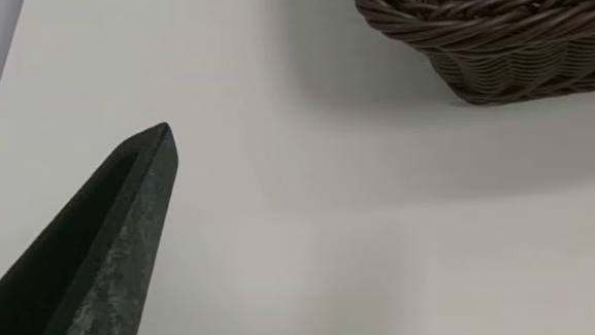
Query: Please report the distance between the lens and pixel <162, 142>.
A: 18.2 centimeters
B: 11.6 centimeters
Result: B
Query: Let me know the depth of pixel <207, 190>.
A: 53.5 centimeters
B: 33.3 centimeters
Result: B
Query: Give me the range from the camera to pixel <503, 193>.
A: 85.5 centimeters
B: 146.3 centimeters
C: 29.2 centimeters
D: 50.0 centimeters
Result: C
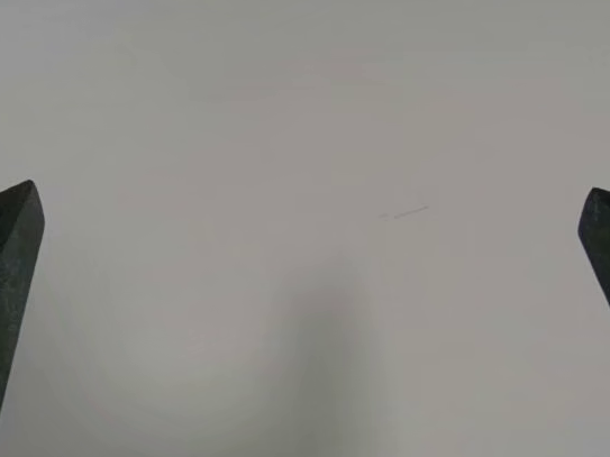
Query: Please report the distance between the lens and pixel <211, 143>.
A: 39.0 centimeters
B: 26.5 centimeters
Result: B
Query: Let me know the depth of pixel <548, 435>.
A: 12.3 centimeters
B: 7.2 centimeters
C: 36.3 centimeters
D: 21.1 centimeters
Result: D
Query: Give me the range from the camera to pixel <147, 252>.
A: 56.4 centimeters
B: 37.5 centimeters
C: 24.9 centimeters
Result: C
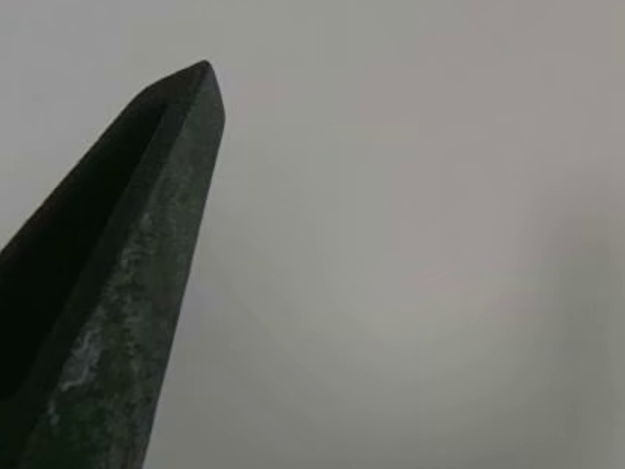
Query: Please report the distance between the lens and pixel <443, 447>.
A: 7.1 centimeters
B: 3.9 centimeters
C: 22.7 centimeters
D: 12.7 centimeters
Result: C
Query: Let me know the depth of pixel <437, 33>.
A: 55.3 centimeters
B: 26.3 centimeters
Result: B
Query: Give me the range from the camera to pixel <235, 227>.
A: 50.2 centimeters
B: 14.0 centimeters
C: 94.8 centimeters
D: 26.5 centimeters
Result: D
